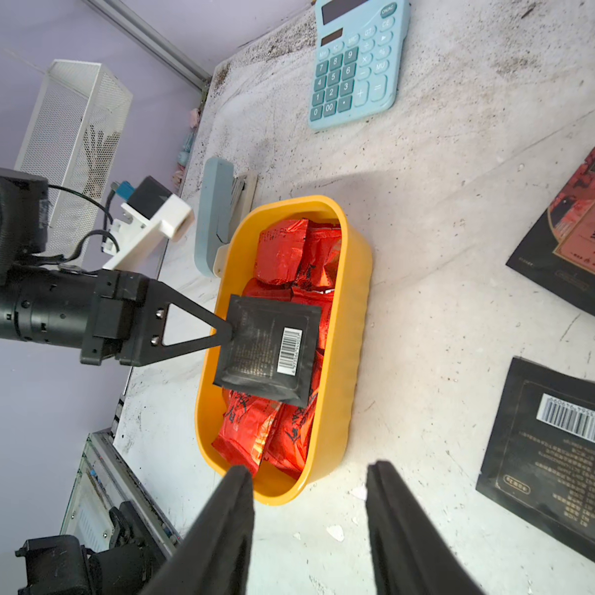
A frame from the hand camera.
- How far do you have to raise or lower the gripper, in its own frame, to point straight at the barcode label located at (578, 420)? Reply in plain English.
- Move 67 mm down.
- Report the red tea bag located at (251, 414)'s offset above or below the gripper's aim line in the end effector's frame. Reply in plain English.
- You'd move 140 mm down.
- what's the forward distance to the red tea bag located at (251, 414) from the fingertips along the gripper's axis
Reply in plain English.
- I'd say 161 mm.
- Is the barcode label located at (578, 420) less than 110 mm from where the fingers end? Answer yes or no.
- No.
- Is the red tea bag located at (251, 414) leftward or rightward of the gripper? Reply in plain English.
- Hmm, left.
